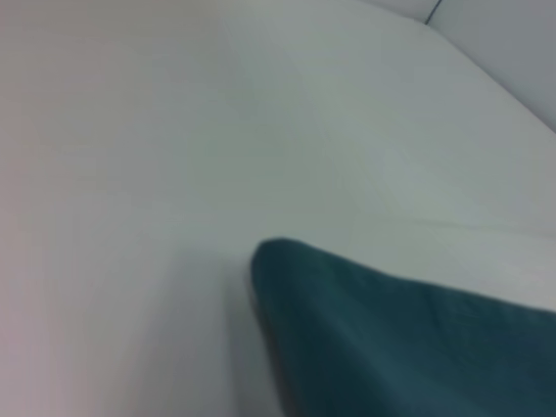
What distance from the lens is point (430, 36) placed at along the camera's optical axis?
1.083 meters

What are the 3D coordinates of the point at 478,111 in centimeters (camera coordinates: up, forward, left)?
(12.9, 83.5, -26.8)

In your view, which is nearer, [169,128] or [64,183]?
[64,183]

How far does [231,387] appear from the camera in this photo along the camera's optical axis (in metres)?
0.272

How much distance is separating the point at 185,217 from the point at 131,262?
5.6 centimetres

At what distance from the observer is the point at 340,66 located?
28.08 inches

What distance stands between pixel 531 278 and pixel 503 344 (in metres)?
0.136

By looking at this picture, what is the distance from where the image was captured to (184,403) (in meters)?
0.254

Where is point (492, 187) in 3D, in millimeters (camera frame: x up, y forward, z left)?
(21, 628, -215)

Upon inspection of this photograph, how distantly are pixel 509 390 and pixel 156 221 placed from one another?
220 millimetres

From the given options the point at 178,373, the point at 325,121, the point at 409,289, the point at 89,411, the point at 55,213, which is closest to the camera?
the point at 89,411

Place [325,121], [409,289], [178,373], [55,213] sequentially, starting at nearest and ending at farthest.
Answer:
[178,373]
[55,213]
[409,289]
[325,121]

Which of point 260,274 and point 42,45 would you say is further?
point 42,45

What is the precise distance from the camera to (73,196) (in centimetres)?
32.3

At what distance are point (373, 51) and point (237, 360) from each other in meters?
0.632

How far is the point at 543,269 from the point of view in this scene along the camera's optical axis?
527mm

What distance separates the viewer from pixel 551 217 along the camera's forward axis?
640mm

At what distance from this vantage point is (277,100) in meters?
0.550

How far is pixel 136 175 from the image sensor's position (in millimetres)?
364

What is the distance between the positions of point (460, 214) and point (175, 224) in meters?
0.289

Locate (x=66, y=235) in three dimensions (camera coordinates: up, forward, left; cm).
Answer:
(-1.3, 29.9, 10.1)

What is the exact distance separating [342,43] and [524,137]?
0.279 meters

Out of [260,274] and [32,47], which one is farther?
[32,47]
